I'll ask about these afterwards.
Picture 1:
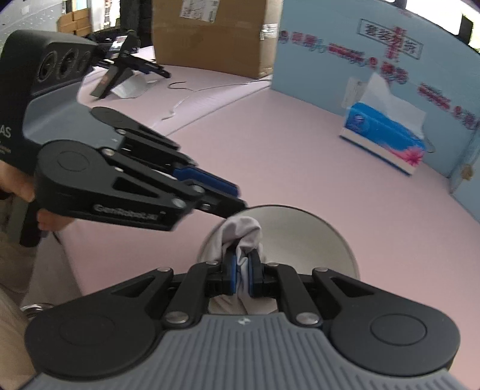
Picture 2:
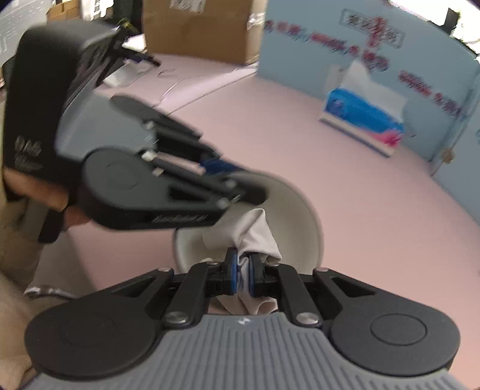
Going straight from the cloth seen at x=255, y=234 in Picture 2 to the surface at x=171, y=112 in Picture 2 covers 31.2 cm.
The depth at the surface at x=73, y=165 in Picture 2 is 8.0 cm.
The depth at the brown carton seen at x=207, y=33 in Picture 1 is 49.6 cm.
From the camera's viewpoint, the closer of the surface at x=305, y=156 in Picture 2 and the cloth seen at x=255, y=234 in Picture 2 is the cloth seen at x=255, y=234 in Picture 2.
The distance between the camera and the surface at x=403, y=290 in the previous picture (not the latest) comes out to 17.8 cm.
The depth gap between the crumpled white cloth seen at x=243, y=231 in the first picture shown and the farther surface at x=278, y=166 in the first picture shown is 15.5 cm.
